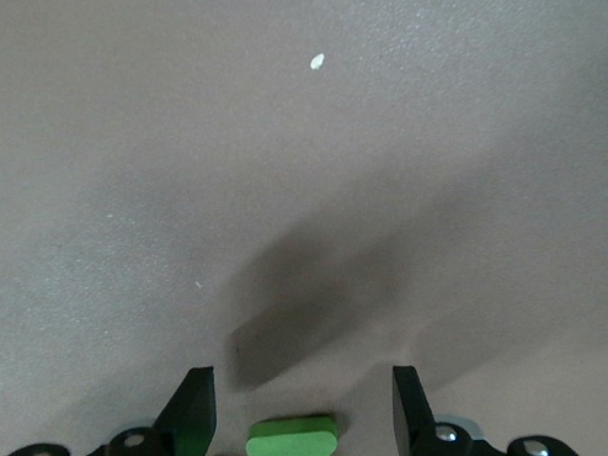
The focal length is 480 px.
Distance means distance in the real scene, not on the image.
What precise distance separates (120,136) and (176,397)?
8.3 centimetres

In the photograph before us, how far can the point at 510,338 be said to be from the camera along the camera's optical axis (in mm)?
159

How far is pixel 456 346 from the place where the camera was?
0.16 m

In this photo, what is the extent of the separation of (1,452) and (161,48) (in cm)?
15.9

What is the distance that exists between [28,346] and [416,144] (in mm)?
152

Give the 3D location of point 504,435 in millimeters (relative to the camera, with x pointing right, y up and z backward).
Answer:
(71, -74, -167)

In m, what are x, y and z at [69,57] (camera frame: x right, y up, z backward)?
(-0.074, 0.054, -0.152)

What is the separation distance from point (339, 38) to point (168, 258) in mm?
90

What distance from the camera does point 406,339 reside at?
16.2 cm

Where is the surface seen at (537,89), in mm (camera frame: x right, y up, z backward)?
(72, 43, -141)

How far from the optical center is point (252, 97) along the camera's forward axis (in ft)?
0.49

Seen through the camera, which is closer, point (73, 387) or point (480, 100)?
point (480, 100)

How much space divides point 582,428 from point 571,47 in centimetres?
13.0

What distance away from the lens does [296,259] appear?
159mm

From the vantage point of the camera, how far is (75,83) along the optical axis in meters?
0.15

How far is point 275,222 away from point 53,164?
0.246 ft

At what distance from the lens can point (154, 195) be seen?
159 millimetres

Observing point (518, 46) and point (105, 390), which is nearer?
point (518, 46)

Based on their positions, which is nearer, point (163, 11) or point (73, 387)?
point (163, 11)

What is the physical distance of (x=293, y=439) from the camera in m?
0.17

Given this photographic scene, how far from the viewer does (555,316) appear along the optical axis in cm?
15.6
